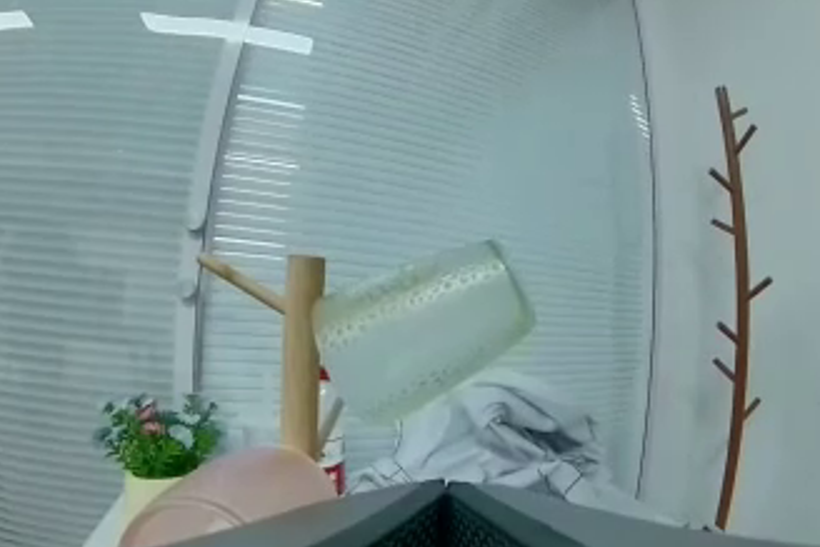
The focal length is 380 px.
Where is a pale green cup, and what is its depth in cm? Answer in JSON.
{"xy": [421, 323], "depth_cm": 17.0}
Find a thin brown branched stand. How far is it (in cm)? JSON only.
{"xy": [743, 298], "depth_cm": 81.3}
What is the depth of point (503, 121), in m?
0.79
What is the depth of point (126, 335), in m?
0.48
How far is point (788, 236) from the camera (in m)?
0.83
